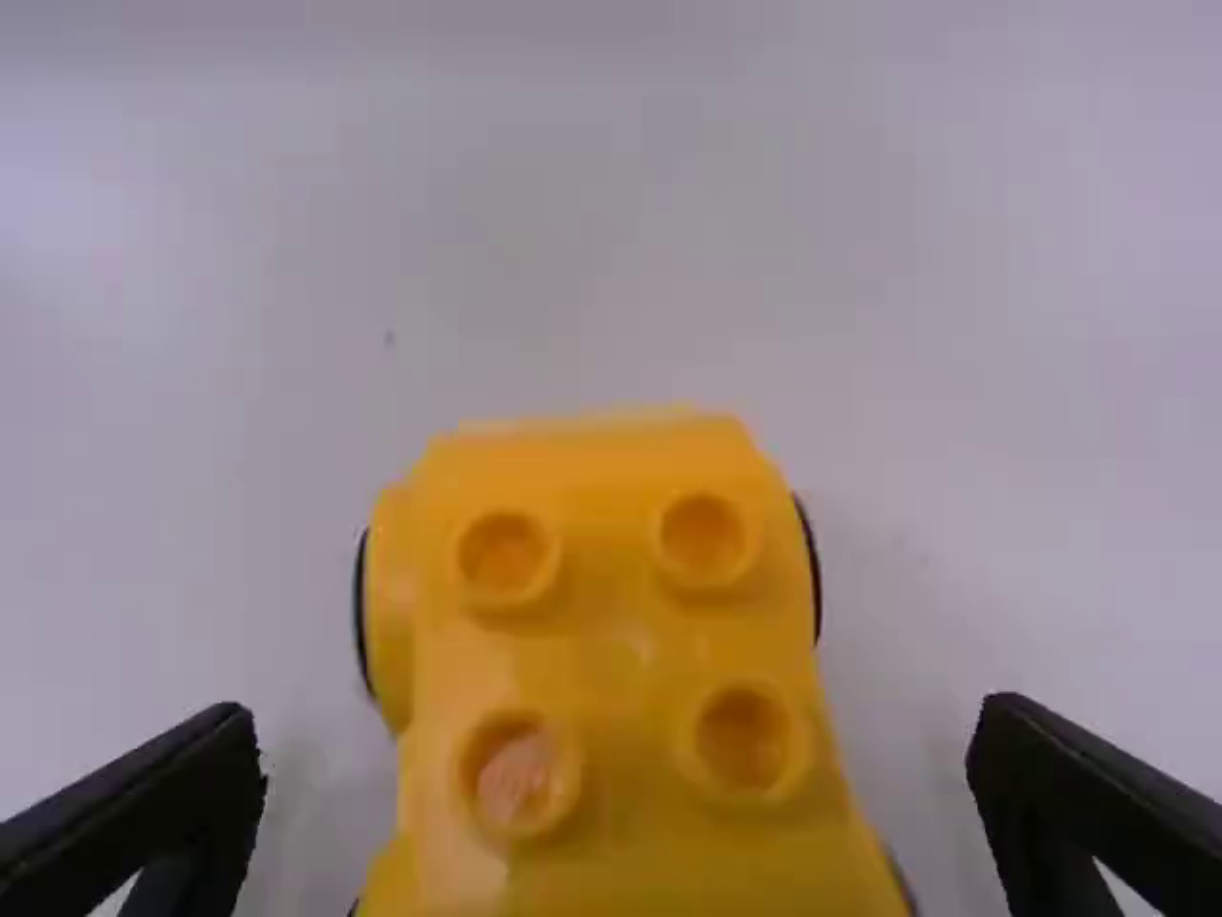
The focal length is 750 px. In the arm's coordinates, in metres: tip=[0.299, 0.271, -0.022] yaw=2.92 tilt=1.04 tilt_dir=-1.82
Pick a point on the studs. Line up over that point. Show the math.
Studs: pixel (745, 734)
Going straight down, the gripper lands at: (618, 741)
Offset right in the image ≈ 0.009 m
Offset up in the image ≈ -0.008 m
Image right, in the arm's axes = (cos(yaw), sin(yaw)) = (cos(2.92), sin(2.92)) = (-0.976, 0.220)
Image up, in the arm's axes = (-sin(yaw), cos(yaw)) = (-0.220, -0.976)
Move = offset right × image right + offset up × image up = 0.009 × (-0.976, 0.220) + (-0.008) × (-0.220, -0.976) = (-0.007, 0.010) m
New position = tip + move = (0.299, 0.271) + (-0.007, 0.010) = (0.292, 0.281) m
Distance to move = √((-0.007)² + 0.010²) = 0.012 m
Lined up already (within 0.02 m)? 0.012 < 0.02, so yes
